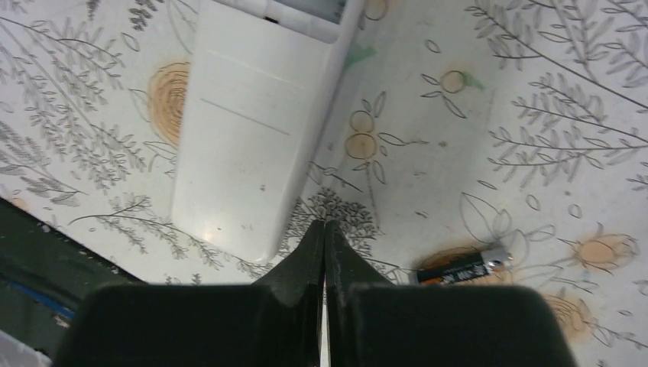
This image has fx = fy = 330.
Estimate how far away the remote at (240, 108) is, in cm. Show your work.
True size ≈ 5.3 cm
Opposite edges: (187, 91), (320, 135)
Apparent size = √((320 − 187)² + (135 − 91)²) = 140 px
Depth = focal length × true size / apparent size = 330 × 5.3 / 140 = 12.5 cm
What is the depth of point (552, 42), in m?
0.108
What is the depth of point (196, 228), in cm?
14.9
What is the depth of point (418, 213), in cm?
14.2
